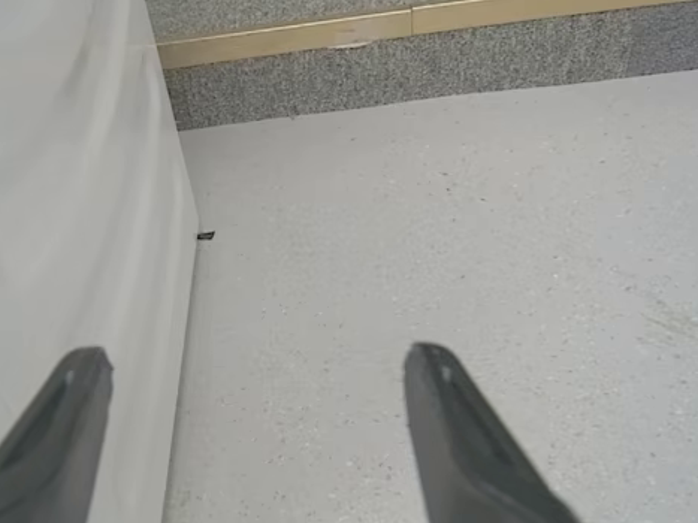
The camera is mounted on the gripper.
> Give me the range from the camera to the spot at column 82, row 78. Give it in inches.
The spot at column 82, row 78 sits about 15.9in away.
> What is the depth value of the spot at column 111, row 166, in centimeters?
Approximately 44.5cm.
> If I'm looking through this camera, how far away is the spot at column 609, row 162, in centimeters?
About 78.4cm from the camera.
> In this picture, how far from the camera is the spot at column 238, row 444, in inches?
Around 22.0in.
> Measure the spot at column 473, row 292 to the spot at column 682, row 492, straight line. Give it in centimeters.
Estimated: 22.4cm.
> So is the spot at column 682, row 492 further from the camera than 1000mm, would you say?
No.
